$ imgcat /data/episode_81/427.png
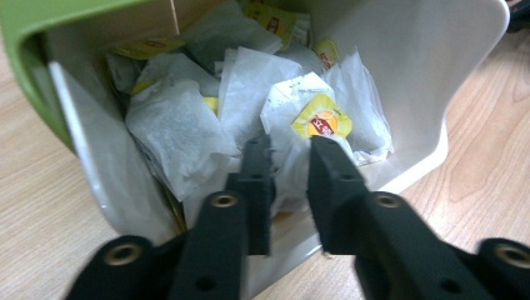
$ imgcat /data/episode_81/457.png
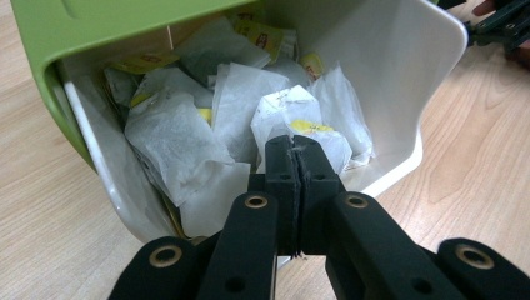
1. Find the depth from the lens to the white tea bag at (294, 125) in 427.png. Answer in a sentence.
The distance from the camera to the white tea bag at (294, 125) in 427.png is 0.122m.
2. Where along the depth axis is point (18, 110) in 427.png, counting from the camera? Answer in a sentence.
In camera coordinates, point (18, 110) in 427.png has a depth of 0.194m.
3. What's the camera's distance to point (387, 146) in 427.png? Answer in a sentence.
Point (387, 146) in 427.png lies at roughly 0.141m from the camera.
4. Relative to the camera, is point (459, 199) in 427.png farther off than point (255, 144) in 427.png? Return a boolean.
true
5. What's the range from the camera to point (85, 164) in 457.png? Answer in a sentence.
The camera is separated from point (85, 164) in 457.png by 0.187m.
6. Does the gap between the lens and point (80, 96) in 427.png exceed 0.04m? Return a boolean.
true
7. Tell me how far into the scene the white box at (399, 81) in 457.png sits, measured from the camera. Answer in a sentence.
The white box at (399, 81) in 457.png lies at roughly 0.136m from the camera.
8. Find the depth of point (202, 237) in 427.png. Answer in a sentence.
Point (202, 237) in 427.png has a depth from the camera of 0.059m.
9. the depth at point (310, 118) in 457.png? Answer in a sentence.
From the lens, point (310, 118) in 457.png is about 0.145m away.
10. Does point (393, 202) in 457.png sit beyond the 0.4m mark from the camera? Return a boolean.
false
